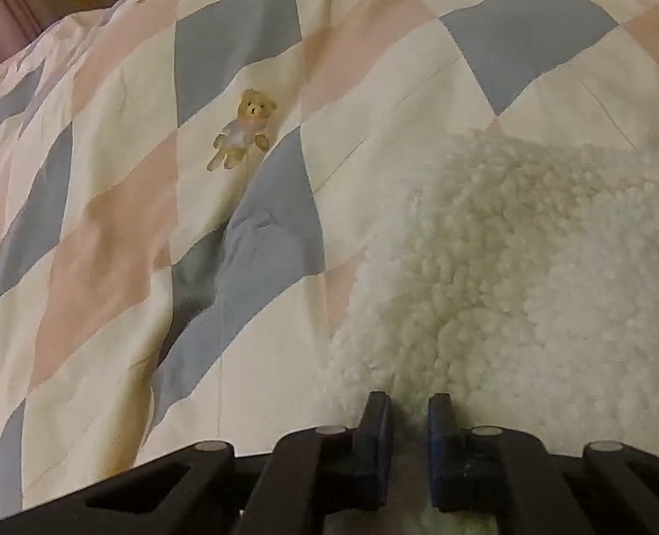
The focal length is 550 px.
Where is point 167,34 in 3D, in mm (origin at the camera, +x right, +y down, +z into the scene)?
(-164, -223, 486)

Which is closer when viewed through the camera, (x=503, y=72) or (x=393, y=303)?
(x=393, y=303)

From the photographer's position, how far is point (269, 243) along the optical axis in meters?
0.320

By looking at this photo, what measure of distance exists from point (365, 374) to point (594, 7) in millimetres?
357

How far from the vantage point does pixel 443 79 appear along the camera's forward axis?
340mm

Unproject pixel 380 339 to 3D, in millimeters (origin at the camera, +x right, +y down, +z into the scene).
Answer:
(15, 21, 163)

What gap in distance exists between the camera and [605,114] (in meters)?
0.274

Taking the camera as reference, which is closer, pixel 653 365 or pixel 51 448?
pixel 653 365

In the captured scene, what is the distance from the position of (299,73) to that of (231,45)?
82mm

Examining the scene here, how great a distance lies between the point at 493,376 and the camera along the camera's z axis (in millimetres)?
140

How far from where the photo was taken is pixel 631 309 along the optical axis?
0.131 m

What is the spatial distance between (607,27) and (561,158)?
226 millimetres

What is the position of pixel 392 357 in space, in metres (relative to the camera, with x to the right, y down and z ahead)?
(0.018, 0.026, 0.158)

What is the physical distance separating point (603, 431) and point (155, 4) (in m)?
0.599

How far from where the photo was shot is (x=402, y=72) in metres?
0.361

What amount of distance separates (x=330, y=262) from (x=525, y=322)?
15.5 cm

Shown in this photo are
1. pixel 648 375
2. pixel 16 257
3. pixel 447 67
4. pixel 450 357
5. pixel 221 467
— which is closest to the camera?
pixel 221 467

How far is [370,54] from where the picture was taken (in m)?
0.404

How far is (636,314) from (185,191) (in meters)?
0.328

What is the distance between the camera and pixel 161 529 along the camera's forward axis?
0.214 feet

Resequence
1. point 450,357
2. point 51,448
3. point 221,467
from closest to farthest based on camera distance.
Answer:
1. point 221,467
2. point 450,357
3. point 51,448

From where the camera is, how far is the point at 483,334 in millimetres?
150

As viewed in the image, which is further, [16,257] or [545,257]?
[16,257]
